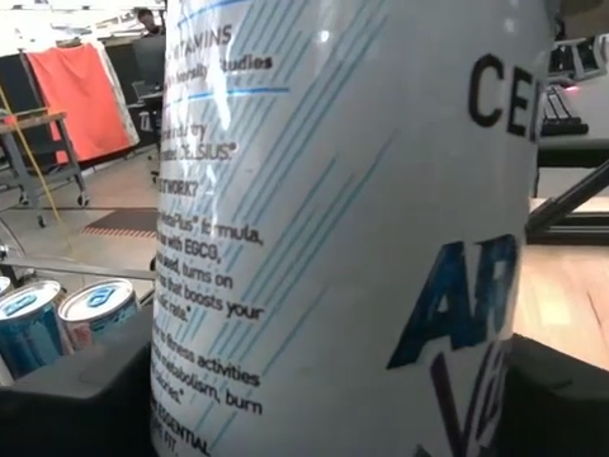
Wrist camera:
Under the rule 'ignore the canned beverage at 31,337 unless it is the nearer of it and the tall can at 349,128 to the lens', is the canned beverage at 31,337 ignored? yes
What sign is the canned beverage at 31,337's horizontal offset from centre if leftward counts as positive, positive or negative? positive
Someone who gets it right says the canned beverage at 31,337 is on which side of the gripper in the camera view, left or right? left
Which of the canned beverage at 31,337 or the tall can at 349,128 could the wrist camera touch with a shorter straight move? the tall can
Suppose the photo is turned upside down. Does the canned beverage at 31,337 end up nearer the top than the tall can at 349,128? yes
